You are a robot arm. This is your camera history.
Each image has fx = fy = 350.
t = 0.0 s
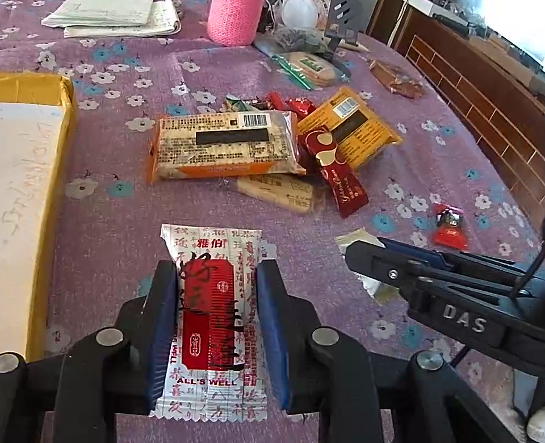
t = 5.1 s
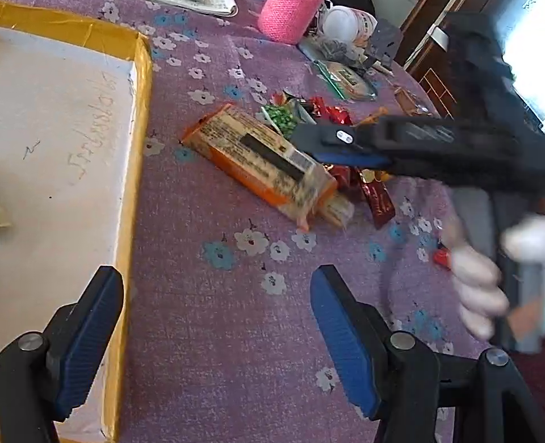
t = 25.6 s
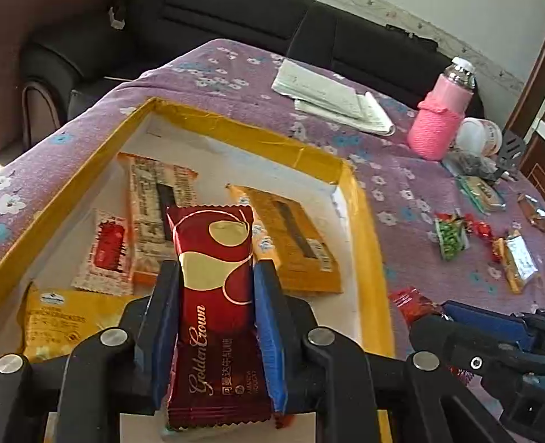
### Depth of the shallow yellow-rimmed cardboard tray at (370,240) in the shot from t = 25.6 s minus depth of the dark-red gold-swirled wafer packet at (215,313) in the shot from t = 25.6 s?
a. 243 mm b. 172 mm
b

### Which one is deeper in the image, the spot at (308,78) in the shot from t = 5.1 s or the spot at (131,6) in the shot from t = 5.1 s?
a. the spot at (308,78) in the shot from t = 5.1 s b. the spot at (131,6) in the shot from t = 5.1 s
a

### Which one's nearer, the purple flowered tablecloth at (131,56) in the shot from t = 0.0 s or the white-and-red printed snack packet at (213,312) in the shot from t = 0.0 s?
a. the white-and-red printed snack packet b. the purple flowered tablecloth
a

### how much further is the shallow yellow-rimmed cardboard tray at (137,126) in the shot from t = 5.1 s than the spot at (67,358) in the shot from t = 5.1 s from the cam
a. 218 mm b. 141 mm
b

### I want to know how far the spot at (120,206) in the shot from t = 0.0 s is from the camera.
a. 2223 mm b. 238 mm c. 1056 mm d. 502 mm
b

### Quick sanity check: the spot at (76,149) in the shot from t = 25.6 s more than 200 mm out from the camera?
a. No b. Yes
b

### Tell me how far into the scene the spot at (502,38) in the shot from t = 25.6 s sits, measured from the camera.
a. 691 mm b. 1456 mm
b

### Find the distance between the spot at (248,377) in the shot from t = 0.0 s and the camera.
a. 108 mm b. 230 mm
a

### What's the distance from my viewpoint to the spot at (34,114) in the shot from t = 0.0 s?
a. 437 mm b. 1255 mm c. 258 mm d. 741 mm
c

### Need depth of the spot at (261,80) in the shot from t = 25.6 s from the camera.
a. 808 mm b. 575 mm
b

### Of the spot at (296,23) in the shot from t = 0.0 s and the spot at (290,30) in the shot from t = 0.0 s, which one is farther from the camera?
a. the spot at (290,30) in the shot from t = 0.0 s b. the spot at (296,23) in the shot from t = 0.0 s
b

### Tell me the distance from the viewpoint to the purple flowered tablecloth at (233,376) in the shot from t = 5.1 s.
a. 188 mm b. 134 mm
a

